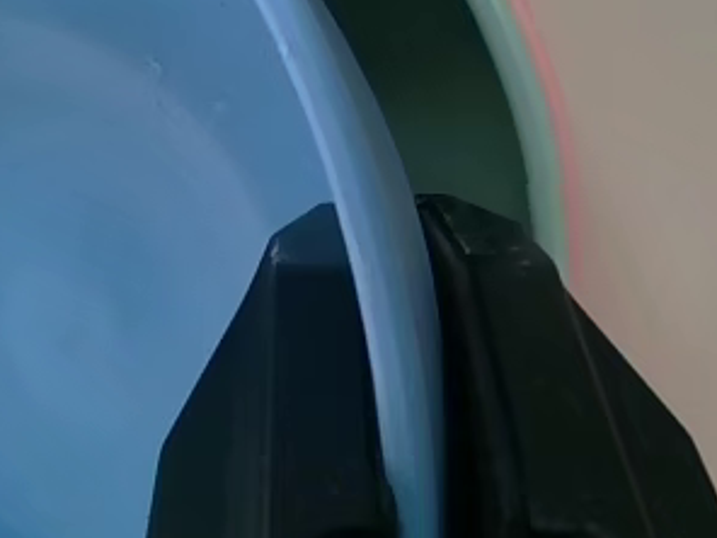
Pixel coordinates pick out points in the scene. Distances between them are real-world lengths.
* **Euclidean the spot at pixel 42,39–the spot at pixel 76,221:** 25 millimeters
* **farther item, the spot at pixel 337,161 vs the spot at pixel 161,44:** the spot at pixel 161,44
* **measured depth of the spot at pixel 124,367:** 128 millimeters
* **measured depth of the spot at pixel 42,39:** 120 millimeters
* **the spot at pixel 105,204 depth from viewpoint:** 125 millimeters
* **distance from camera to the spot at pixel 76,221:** 127 millimeters
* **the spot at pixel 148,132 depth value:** 120 millimeters
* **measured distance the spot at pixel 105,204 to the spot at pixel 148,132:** 12 millimeters
